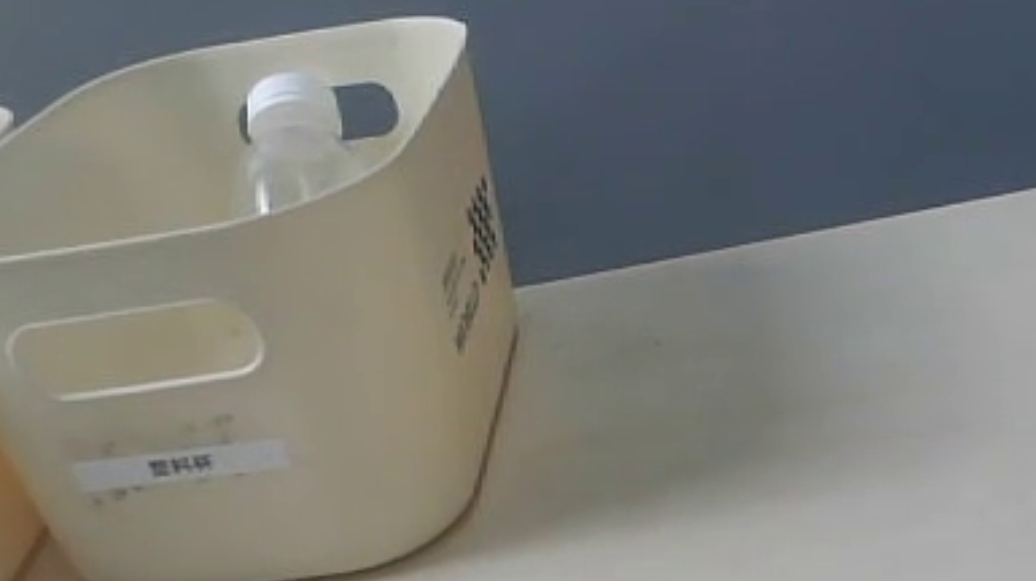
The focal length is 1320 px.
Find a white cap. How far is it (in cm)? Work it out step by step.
Position in the image: (286, 98)
Edges: (246, 104), (337, 104)
Size in pixels = 337 − 246 = 91 px
True size ≈ 4.1 cm
Distance = focal length × true size ÷ size in pixels = 1320 × 4.1 ÷ 91 = 59.5 cm
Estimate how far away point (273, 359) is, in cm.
42.8
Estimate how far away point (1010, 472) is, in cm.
47.7
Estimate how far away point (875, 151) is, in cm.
99.1
